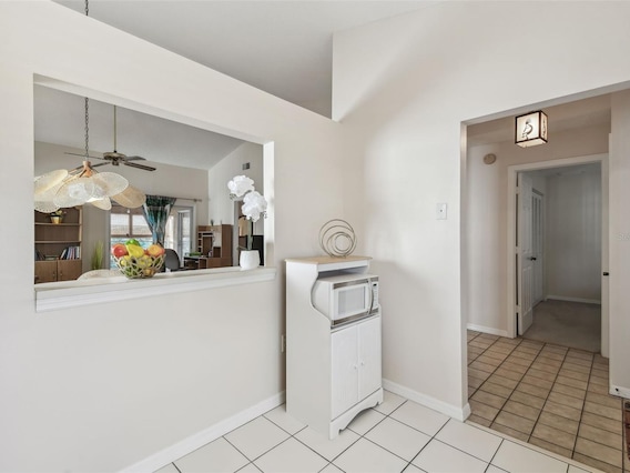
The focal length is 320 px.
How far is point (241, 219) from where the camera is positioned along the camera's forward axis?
256 inches

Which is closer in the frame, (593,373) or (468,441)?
(468,441)

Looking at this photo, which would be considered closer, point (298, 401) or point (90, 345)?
point (90, 345)

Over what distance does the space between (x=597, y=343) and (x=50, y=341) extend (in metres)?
5.12

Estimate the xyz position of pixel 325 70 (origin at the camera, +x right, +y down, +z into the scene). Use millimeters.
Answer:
(115, -1945, 3798)

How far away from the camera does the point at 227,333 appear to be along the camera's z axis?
2.10 m

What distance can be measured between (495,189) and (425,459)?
10.9ft

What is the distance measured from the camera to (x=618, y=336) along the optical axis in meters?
2.65

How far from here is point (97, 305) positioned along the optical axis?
1542 mm

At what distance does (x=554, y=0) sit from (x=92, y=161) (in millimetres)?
7055

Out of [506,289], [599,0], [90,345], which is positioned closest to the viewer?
[90,345]

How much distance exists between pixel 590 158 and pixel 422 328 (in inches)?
110

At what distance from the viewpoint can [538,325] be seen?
4594mm

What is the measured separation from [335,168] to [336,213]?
16.0 inches

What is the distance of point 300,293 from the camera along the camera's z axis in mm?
2261

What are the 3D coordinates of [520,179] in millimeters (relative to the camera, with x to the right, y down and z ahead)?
(2488, -693, 4034)

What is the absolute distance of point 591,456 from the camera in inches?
76.7

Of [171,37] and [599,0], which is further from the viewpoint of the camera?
[171,37]

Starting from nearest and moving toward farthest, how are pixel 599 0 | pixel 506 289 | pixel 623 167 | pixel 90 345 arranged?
pixel 90 345, pixel 599 0, pixel 623 167, pixel 506 289

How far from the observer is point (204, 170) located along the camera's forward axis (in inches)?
297

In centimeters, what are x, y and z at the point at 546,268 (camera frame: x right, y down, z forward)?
(451, 62, 653)

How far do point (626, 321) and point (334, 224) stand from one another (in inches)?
94.5

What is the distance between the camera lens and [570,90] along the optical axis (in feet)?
6.32
